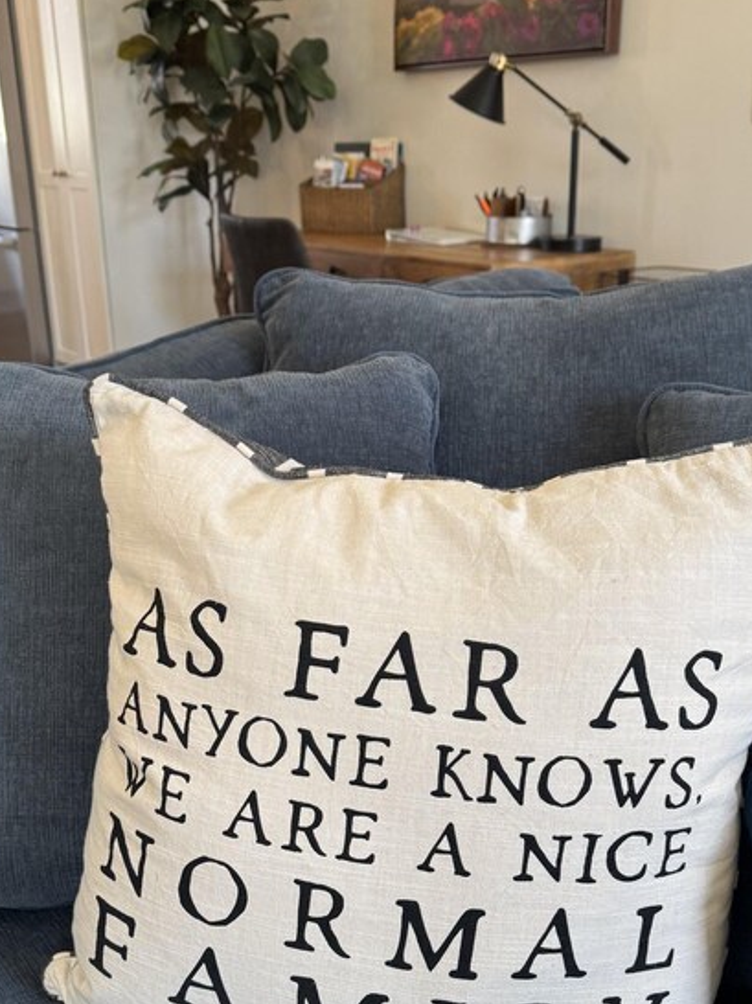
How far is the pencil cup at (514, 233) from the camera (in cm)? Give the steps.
Opposite edges: (485, 228), (551, 232)
Physical span ~ 18.8 cm
Span in pixels = sqrt((551 - 485)**2 + (232 - 228)**2) = 66 px
Focal length ~ 1080 px
Depth = focal length * physical span / span in pixels = 1080 * 18.8 / 66 = 307.6 cm
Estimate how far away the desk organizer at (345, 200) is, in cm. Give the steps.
Opposite edges: (299, 214), (405, 198)
Physical span ~ 36.2 cm
Span in pixels = sqrt((405 - 299)**2 + (214 - 198)**2) = 107 px
Depth = focal length * physical span / span in pixels = 1080 * 36.2 / 107 = 365.4 cm
